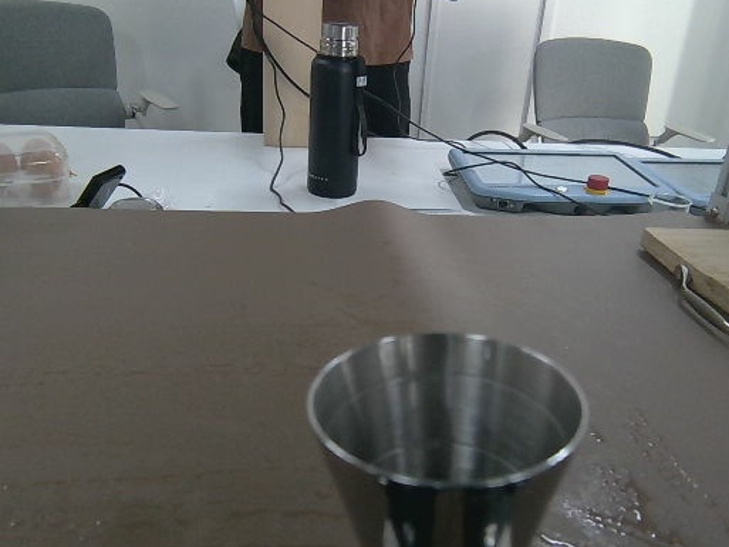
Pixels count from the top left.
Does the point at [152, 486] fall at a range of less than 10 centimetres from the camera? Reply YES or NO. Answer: NO.
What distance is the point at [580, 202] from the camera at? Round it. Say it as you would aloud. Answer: Eighty-nine centimetres.
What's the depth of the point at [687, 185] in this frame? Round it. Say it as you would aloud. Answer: Ninety-eight centimetres.
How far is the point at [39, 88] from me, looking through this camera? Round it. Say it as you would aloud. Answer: One hundred ninety-six centimetres.
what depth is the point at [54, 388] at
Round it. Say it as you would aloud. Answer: Thirty-three centimetres.
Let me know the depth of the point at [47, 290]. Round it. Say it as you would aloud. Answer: Forty-one centimetres.
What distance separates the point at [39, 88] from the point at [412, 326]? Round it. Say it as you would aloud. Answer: One hundred ninety-three centimetres.
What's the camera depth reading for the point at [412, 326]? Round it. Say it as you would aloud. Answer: Forty centimetres.
